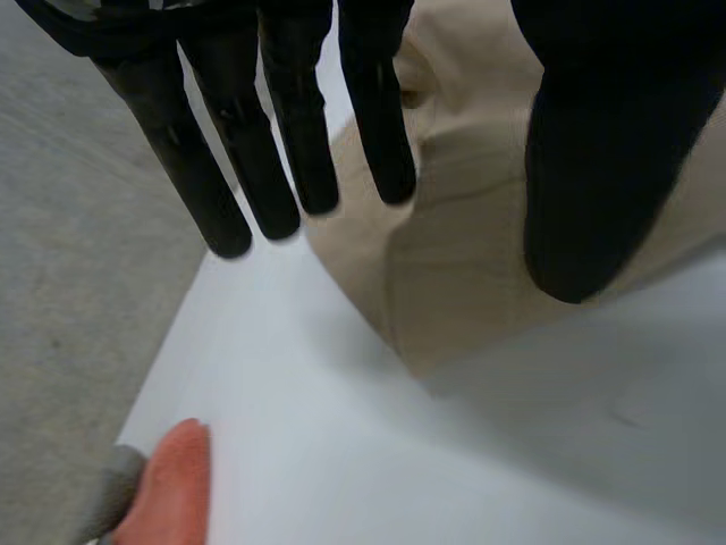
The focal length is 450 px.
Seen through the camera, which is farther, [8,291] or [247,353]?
[8,291]

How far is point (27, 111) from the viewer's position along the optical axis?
1.528 ft

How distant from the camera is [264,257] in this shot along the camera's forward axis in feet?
1.23

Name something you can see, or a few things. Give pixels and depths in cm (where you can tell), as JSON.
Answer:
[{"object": "orange cloth", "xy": [171, 489], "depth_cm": 25.9}, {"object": "shorts", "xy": [454, 274]}]

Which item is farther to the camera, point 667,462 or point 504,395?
point 504,395

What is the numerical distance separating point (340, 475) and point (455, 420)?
0.197ft

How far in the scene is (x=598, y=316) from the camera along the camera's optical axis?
0.433 feet

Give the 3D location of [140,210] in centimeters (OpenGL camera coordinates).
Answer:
(-26.6, 7.8, -52.6)

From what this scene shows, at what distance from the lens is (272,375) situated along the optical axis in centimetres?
26.5

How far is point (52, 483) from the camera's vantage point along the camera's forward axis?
0.47m

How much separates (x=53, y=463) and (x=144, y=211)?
0.29m

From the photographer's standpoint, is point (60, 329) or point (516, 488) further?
point (60, 329)

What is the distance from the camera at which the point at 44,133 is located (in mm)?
474

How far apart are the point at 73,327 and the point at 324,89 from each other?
1.228ft

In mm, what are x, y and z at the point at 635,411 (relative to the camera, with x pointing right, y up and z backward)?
(69, -34, -112)

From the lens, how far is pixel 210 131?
0.58 m

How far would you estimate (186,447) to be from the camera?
0.27m

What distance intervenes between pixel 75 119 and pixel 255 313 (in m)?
0.35
